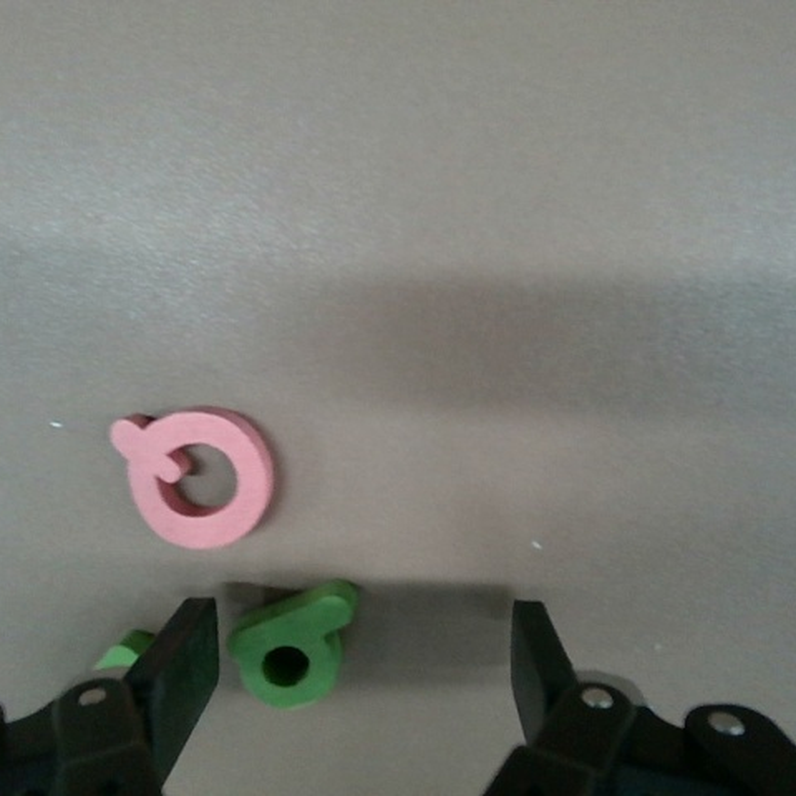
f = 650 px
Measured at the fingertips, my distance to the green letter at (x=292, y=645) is 2 centimeters.
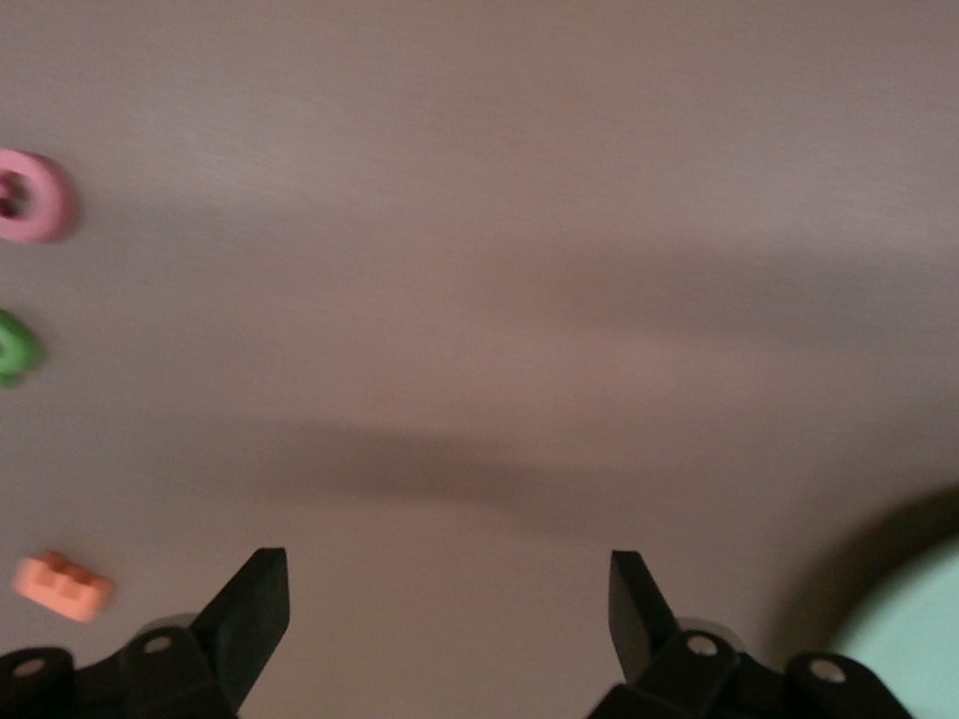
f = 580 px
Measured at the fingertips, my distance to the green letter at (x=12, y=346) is 20 centimeters.
